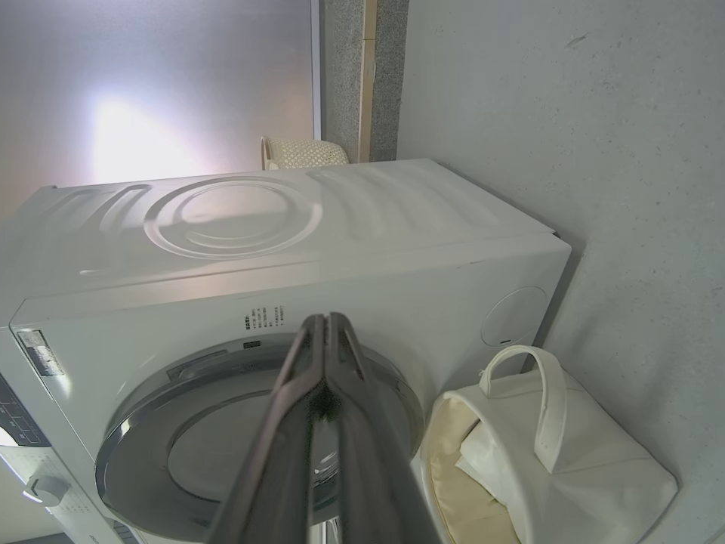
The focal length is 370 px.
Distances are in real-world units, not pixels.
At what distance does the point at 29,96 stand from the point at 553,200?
49.83 inches

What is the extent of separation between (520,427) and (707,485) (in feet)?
0.67

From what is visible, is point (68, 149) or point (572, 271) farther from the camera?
point (68, 149)

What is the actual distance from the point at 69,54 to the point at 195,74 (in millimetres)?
322

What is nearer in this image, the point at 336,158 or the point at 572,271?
the point at 572,271

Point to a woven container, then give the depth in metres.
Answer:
(302,153), 0.931 metres

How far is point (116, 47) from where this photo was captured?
0.90 meters

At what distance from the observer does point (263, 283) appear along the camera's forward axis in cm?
40.2

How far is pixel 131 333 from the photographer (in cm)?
36.4

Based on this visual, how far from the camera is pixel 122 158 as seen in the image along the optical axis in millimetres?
1029

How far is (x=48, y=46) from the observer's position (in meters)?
0.85

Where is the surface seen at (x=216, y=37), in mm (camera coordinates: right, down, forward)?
(-402, -648, 969)

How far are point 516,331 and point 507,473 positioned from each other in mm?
202

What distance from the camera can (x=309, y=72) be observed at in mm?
1090

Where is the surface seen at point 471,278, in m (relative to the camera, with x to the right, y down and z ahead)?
(0.134, 0.007, 0.474)

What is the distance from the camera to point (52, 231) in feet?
1.57

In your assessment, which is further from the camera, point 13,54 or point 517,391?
point 13,54

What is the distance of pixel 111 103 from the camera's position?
95.6 cm
